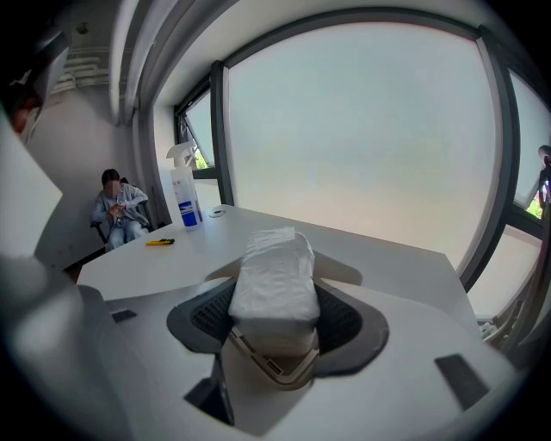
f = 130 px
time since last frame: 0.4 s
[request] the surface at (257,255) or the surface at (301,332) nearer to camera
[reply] the surface at (301,332)
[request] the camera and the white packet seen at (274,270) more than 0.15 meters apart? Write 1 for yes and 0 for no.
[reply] 0
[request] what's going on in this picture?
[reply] a fisheye view shows a white wrapped packet at a gripper above a pale table, with a big covered window behind and a person sitting in a chair on the left.
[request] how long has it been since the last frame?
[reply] it's been 0.4 s since the last frame.
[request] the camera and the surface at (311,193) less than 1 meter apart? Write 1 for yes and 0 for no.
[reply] 1
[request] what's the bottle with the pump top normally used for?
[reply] dispensing liquid
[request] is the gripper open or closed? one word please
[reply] closed
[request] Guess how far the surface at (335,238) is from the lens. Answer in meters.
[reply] The camera is 0.287 meters from the surface at (335,238).
